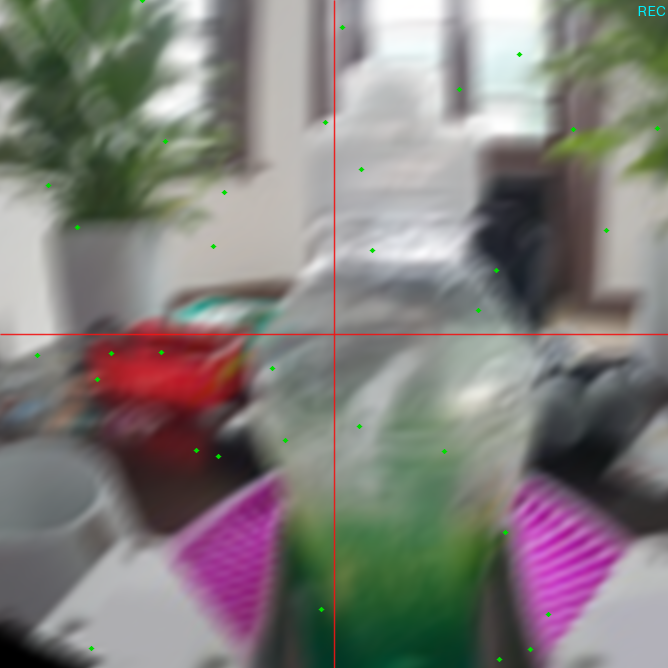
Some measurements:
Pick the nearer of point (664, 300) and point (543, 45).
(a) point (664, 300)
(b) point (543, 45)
a
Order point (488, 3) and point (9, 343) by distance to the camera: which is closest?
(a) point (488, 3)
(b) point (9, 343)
b
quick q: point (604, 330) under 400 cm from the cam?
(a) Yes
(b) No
a
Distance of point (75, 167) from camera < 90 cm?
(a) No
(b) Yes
b
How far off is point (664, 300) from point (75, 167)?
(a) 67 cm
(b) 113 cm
a
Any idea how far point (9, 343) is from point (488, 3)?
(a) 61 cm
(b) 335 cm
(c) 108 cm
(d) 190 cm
b
